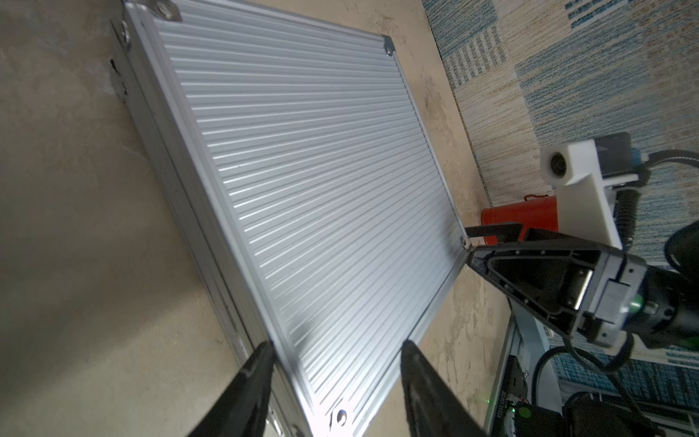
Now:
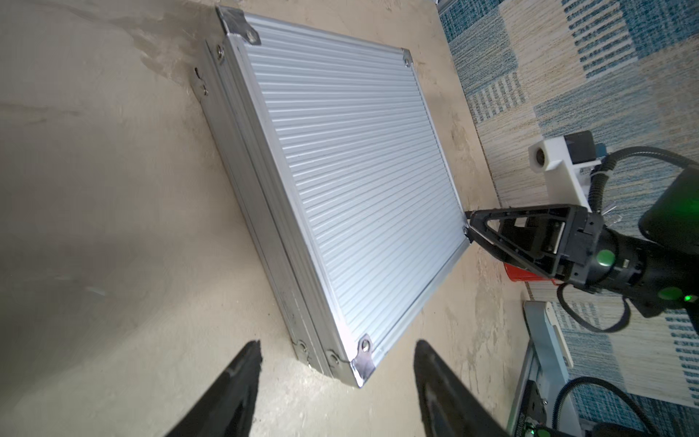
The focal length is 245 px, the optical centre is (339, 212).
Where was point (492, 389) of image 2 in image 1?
[472, 375]
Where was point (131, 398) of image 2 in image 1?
out of view
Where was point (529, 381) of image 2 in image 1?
[510, 357]
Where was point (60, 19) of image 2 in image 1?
out of view
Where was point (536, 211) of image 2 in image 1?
moved
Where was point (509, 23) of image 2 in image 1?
out of view
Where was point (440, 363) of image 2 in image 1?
on the gripper
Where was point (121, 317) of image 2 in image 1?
out of view
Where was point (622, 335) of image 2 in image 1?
hidden
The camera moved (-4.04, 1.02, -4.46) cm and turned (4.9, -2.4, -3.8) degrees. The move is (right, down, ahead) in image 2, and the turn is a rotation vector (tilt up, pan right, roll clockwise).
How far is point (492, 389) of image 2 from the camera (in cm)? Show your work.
In image 1: (472, 375)
Lens distortion: small, but non-square pixels can throw off triangulation
Depth ≈ 35.9 cm
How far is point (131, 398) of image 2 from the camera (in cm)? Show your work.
In image 1: out of view, so can't triangulate
Depth ≈ 12.1 cm
